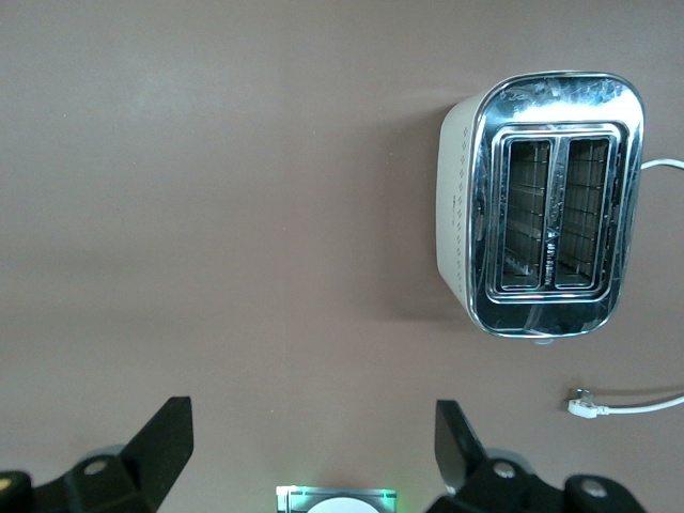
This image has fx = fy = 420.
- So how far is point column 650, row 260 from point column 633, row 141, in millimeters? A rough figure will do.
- I'd say 292 mm.
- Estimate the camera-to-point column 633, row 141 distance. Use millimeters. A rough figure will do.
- Maybe 362 mm.
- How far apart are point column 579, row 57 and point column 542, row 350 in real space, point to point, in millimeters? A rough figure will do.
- Looks like 400 mm.
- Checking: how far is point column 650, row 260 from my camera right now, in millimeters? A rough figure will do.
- I'd estimate 573 mm.
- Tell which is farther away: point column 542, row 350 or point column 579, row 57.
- Point column 542, row 350 is more distant.
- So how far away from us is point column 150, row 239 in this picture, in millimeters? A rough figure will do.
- Around 577 mm.
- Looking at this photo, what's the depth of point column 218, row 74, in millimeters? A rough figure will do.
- 524 mm.
